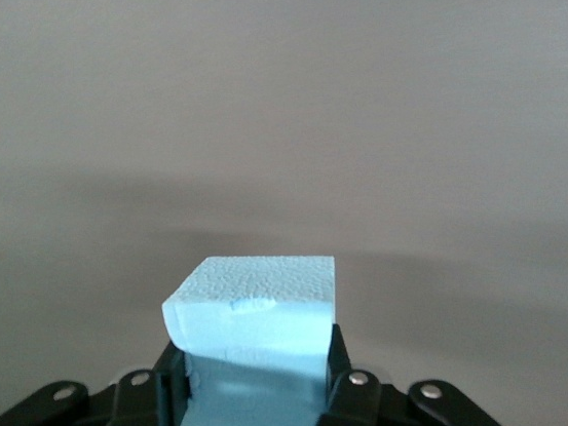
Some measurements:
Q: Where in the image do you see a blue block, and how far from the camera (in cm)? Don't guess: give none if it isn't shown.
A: [254, 343], 13.2 cm
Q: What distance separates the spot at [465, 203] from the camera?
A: around 28.5 cm
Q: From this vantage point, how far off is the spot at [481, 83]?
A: around 26.5 cm
